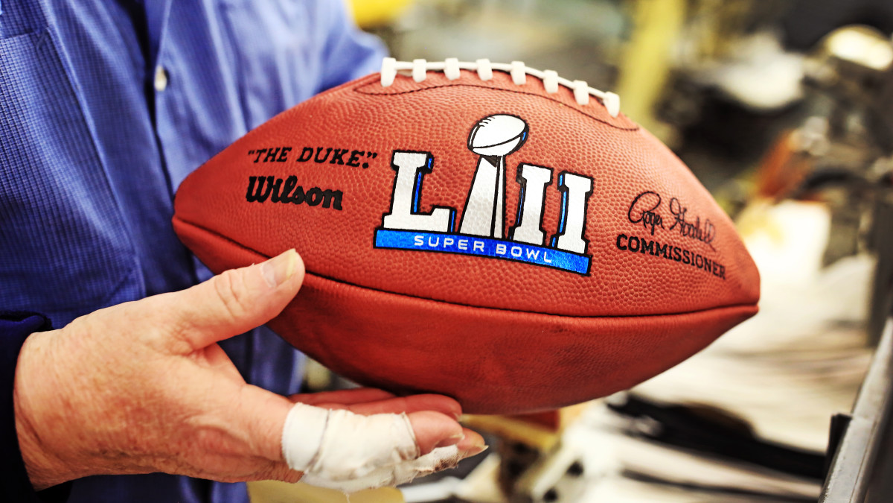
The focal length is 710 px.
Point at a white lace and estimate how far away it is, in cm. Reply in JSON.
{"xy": [487, 75], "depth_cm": 34.9}
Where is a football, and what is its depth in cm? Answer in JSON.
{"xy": [477, 237], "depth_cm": 30.0}
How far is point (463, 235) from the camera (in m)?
0.30
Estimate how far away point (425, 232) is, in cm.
30.1
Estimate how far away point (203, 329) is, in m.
0.28
